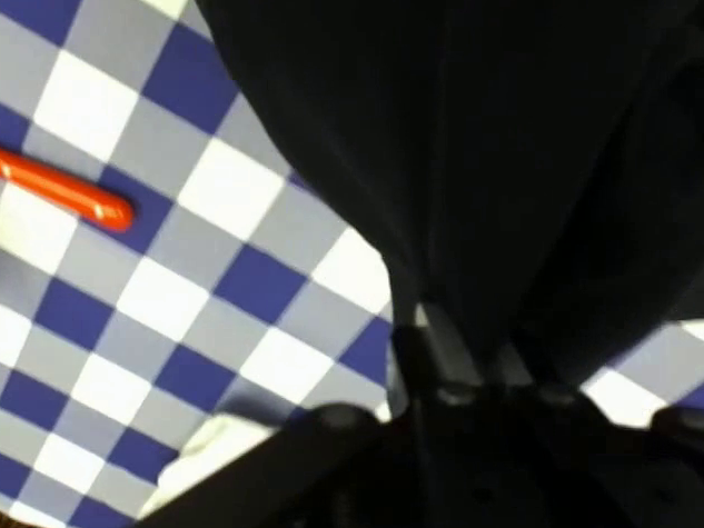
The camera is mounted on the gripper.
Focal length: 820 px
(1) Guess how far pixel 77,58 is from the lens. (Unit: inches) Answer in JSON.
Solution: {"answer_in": 15.0}
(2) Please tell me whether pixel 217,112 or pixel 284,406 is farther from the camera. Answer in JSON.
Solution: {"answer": "pixel 284,406"}
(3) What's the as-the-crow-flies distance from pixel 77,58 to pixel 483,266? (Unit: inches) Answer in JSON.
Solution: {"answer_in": 11.9}
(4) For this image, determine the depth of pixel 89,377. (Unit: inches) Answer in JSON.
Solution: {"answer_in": 20.1}
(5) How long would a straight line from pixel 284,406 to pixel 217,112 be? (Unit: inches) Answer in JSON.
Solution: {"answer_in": 7.8}
